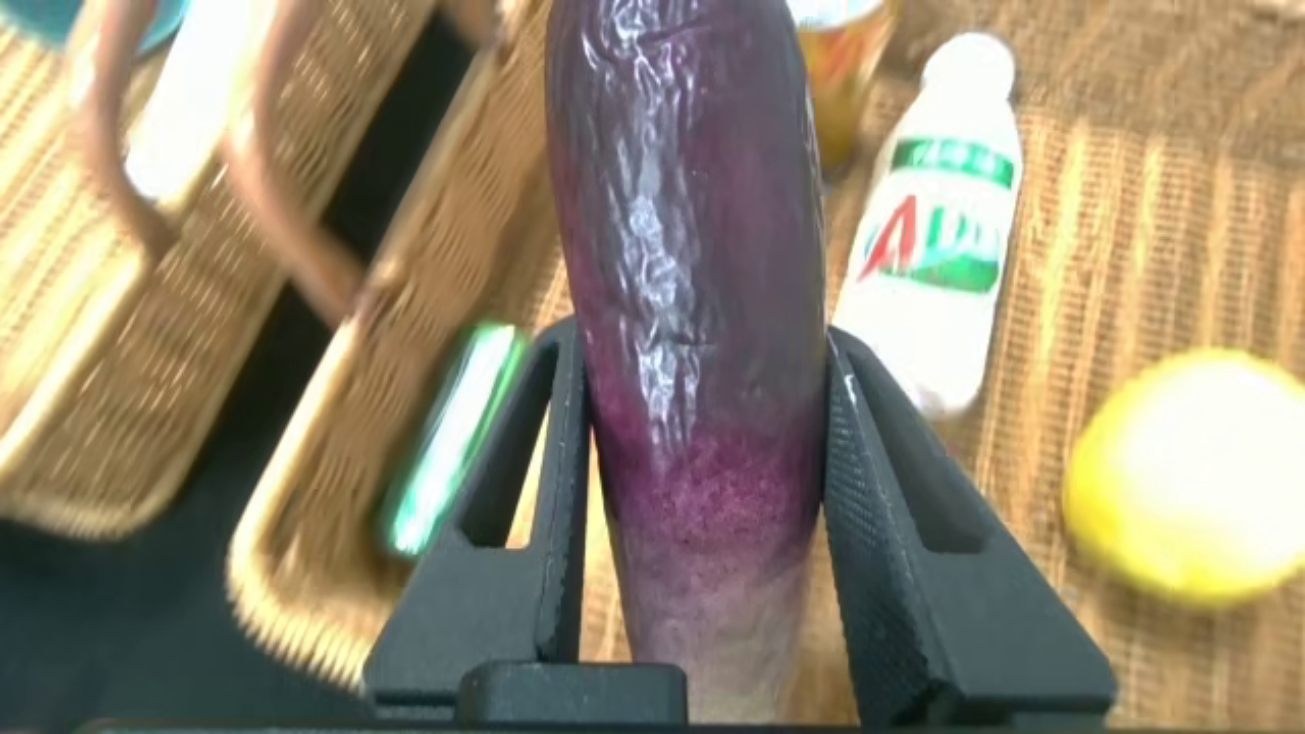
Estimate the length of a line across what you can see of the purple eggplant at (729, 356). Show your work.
True size ≈ 3.5 cm
Edge pixels: (585, 366), (827, 350)
Apparent size = √((827 - 585)² + (366 - 350)²) = 243 px
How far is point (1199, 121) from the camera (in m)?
0.272
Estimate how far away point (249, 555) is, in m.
0.172
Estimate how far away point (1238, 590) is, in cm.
18.8
